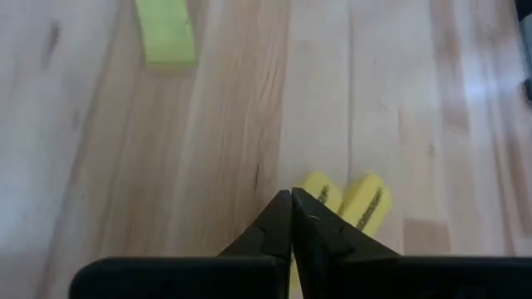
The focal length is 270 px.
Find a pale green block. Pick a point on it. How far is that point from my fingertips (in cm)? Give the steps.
Where the fingertips would meet: pixel (292, 199), depth: about 11.0 cm
Pale green block: pixel (163, 13), depth: about 11.0 cm
Forward = object depth - fingertip depth = 11.0 - 11.0 = 0.0 cm
Right of the fingertips: about -5.3 cm
Down from the fingertips: about -7.6 cm
Distance = sqrt(forward^2 + right^2 + down^2) = sqrt(0.0^2 + (-5.3)^2 + (-7.6)^2) = 9.3 cm
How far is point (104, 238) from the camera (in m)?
0.090
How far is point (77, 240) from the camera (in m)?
0.086
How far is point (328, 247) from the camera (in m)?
0.062
